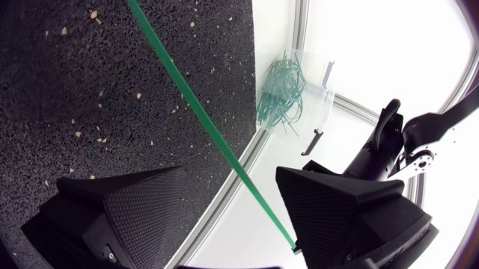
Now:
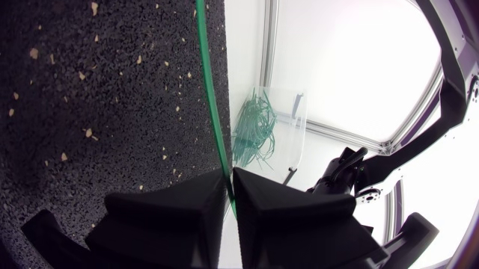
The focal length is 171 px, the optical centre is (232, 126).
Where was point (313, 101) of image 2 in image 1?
[346, 76]
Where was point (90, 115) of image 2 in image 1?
[99, 1]
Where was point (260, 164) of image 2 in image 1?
[285, 128]
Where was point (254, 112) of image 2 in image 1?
[284, 70]
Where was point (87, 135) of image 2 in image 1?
[92, 18]
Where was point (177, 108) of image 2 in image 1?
[193, 26]
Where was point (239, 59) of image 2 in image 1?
[268, 11]
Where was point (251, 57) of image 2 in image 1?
[282, 17]
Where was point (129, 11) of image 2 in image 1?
out of view
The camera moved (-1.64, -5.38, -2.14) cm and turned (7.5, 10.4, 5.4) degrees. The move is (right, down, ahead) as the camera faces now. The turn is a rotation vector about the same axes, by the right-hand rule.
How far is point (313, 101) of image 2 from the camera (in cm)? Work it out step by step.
Match in image 1: (346, 76)
Lens distortion: too large to triangulate
Depth: about 67.5 cm
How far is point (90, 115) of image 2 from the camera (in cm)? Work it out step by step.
Match in image 1: (99, 1)
Lens distortion: too large to triangulate
Depth: about 7.1 cm
